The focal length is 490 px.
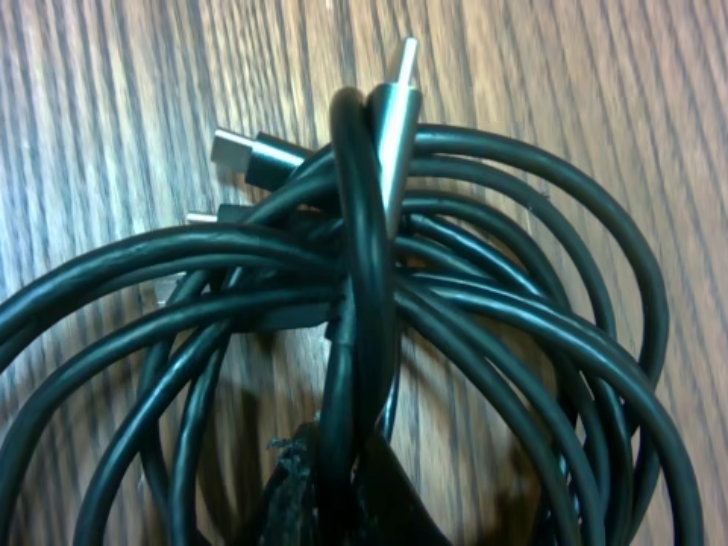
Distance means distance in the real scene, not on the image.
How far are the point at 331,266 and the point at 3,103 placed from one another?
7.6cm

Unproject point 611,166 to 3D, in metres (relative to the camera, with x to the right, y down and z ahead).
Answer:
(0.068, -0.029, 0.135)

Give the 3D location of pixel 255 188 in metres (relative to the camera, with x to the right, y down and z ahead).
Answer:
(-0.024, -0.019, 0.110)

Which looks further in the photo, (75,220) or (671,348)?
(671,348)

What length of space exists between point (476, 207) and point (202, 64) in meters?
0.069

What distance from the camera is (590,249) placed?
0.133 m

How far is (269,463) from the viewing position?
10.9 centimetres

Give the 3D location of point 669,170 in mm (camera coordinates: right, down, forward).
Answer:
(87, -29, 141)

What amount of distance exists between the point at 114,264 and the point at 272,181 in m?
0.037

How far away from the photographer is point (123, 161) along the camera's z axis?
0.103 m

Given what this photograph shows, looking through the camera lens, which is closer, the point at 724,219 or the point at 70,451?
the point at 70,451

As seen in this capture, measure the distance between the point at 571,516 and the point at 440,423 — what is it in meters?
0.034

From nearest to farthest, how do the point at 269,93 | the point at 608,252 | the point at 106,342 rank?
the point at 106,342
the point at 269,93
the point at 608,252

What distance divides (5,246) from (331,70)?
3.12 inches

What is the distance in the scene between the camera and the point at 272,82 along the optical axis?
0.366 feet

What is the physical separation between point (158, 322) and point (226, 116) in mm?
50

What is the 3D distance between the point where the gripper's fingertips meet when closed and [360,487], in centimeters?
2.6

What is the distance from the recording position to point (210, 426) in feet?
0.347

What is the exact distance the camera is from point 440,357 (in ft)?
0.396

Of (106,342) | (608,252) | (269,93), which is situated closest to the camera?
(106,342)

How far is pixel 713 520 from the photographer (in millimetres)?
141

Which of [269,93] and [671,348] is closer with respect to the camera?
[269,93]

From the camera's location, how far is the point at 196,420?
9.3 cm

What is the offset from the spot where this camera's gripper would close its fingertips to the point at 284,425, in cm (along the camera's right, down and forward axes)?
(-1.5, 0.0, 1.5)

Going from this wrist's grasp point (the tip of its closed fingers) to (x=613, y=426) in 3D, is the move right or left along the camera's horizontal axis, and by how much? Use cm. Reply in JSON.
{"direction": "right", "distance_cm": 5.7}

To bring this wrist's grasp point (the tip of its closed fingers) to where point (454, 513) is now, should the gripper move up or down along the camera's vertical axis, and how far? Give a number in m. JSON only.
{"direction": "down", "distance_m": 0.024}

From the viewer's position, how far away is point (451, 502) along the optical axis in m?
0.120
